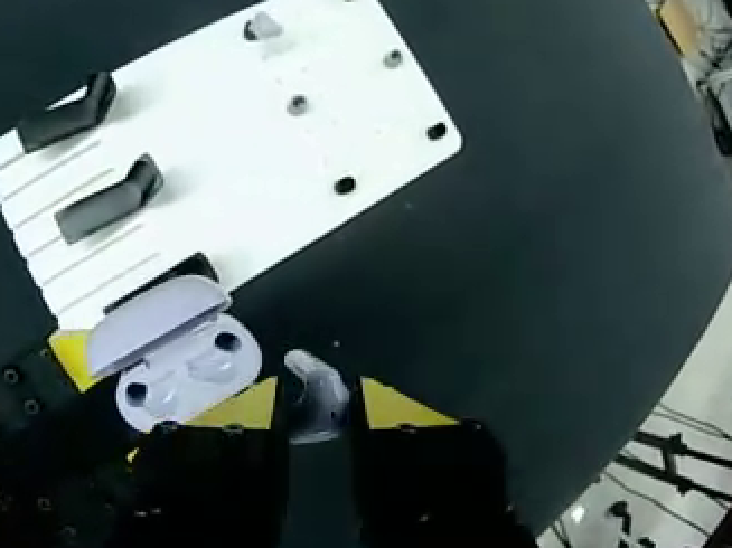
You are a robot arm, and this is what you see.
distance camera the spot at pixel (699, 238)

46.2 centimeters

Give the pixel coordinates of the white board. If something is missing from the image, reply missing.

(269, 121)

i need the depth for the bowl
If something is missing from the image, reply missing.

missing

